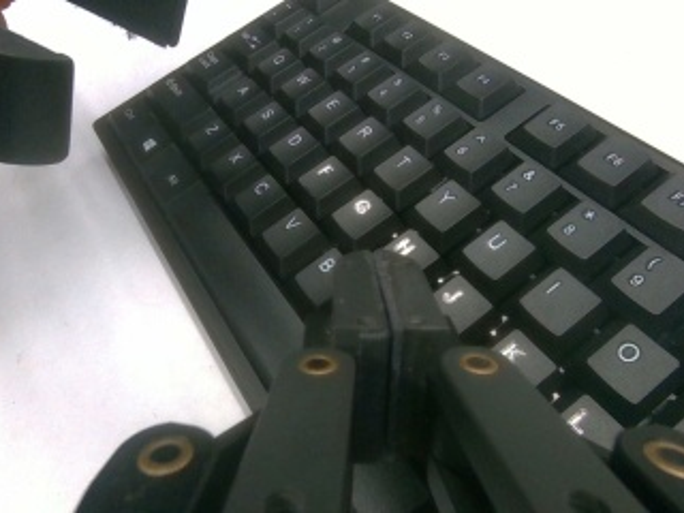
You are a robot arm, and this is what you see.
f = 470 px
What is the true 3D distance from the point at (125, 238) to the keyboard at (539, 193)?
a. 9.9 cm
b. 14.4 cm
b
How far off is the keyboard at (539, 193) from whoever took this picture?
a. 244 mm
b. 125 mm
b
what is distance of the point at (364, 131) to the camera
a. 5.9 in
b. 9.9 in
a
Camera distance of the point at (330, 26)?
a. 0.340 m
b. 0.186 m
b
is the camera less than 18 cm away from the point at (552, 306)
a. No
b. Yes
b
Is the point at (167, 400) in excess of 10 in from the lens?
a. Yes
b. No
b
